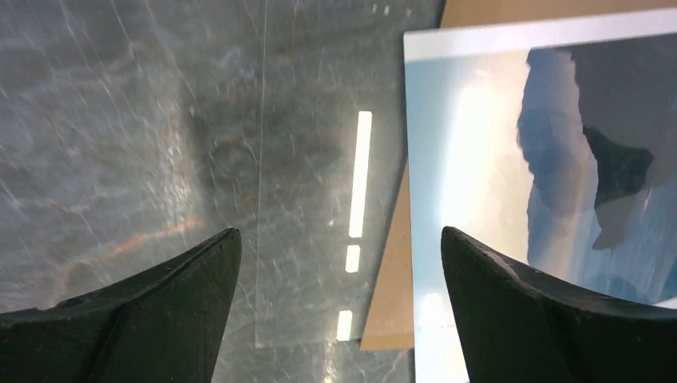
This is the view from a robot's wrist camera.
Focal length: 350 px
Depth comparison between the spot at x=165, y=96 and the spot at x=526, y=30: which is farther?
spot at x=526, y=30
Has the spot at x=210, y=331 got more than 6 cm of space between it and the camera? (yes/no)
Yes
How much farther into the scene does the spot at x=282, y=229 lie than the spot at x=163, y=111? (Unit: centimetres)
4.0
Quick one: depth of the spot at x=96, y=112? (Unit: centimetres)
17.2
